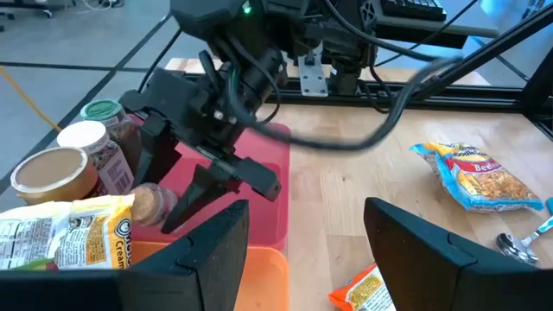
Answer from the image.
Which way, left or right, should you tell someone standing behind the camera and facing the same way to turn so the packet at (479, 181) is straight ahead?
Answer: Right.
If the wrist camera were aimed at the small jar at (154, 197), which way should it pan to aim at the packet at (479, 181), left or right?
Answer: Right.
